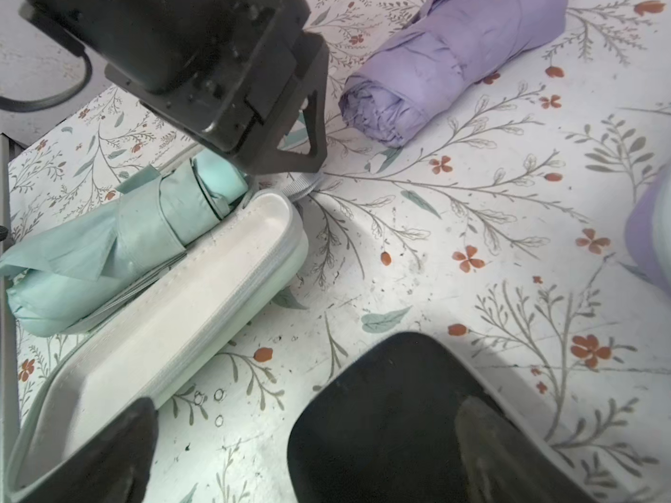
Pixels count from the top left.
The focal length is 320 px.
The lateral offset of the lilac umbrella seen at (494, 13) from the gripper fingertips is 11.1 cm right.
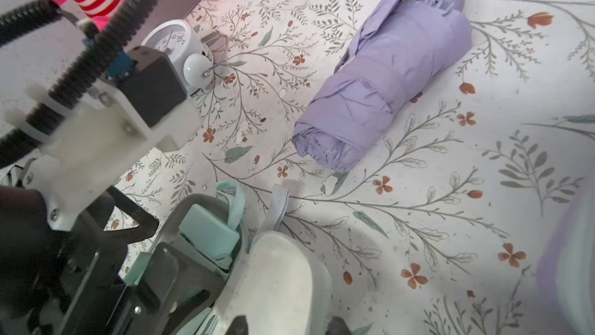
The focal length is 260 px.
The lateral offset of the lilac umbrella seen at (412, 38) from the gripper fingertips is 8.8 cm right.
